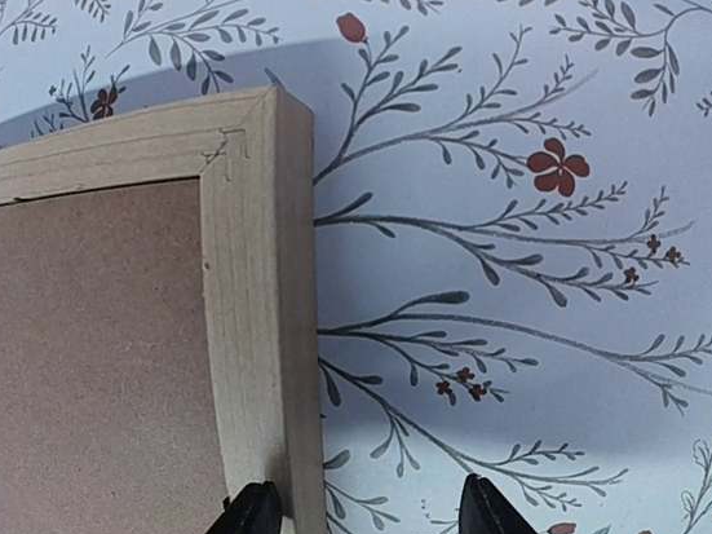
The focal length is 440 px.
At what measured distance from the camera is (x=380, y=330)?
111mm

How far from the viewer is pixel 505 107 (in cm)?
9.9

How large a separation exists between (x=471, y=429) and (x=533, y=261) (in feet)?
0.153

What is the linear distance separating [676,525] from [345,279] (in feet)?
0.428

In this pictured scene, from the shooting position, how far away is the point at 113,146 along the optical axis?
0.095 metres

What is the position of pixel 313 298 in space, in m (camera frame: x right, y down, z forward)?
(-0.011, 0.008, 0.110)

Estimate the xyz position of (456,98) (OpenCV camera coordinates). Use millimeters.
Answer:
(25, -41, 101)

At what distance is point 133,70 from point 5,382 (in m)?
0.120

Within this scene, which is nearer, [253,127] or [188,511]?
[253,127]

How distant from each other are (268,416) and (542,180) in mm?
84

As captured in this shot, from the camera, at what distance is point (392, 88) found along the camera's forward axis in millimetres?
104

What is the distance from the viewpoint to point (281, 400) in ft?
0.298

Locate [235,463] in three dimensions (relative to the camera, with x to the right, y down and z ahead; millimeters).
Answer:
(-29, 47, 96)

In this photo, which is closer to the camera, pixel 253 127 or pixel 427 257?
pixel 253 127

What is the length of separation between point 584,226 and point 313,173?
6.9cm

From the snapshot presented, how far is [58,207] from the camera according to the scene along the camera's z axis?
0.106m

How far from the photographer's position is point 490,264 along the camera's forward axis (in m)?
0.103

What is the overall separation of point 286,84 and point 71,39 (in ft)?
0.315

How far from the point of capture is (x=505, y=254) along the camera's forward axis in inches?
4.03

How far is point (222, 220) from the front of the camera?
9.0 centimetres
